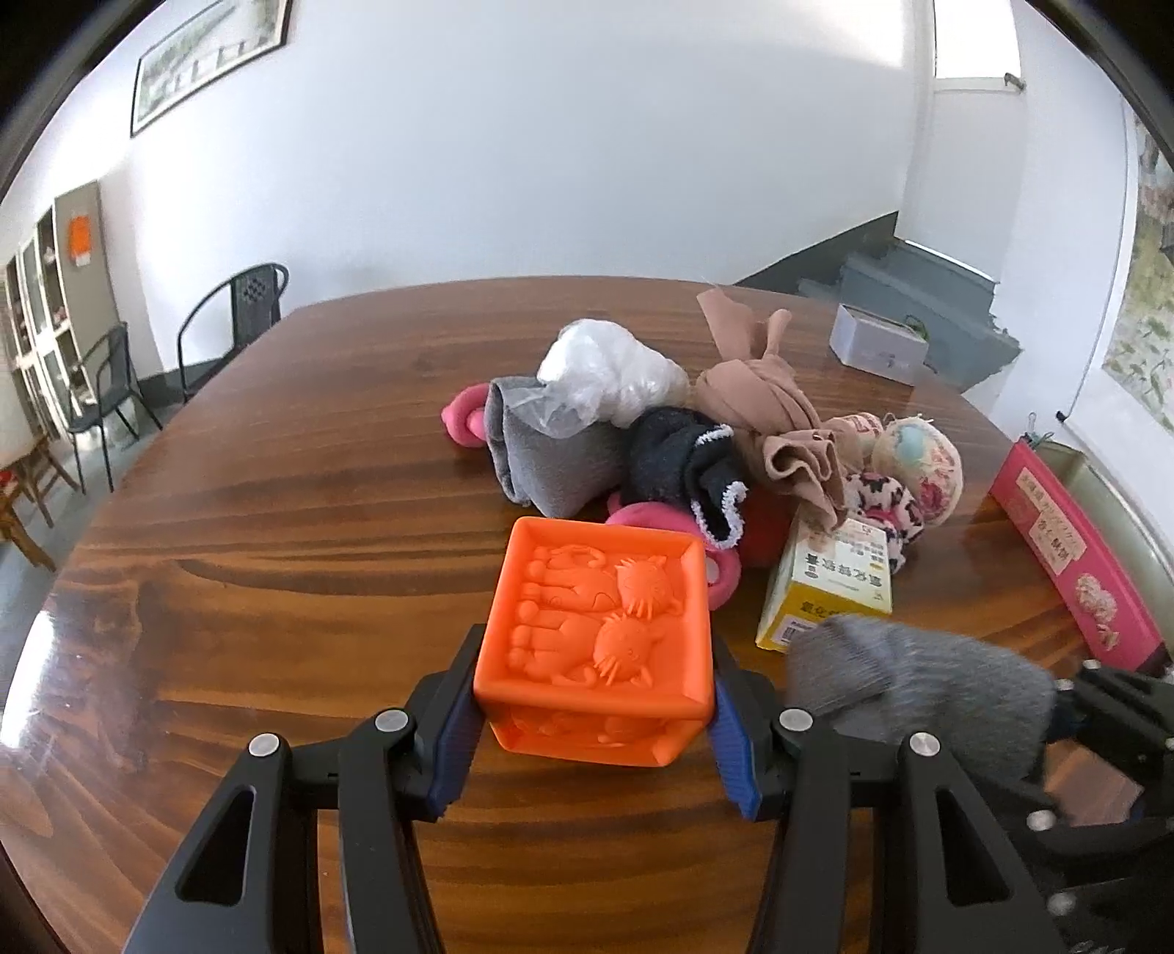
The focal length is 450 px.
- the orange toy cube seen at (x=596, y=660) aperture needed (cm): 5.3
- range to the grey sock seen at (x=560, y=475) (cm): 20.5
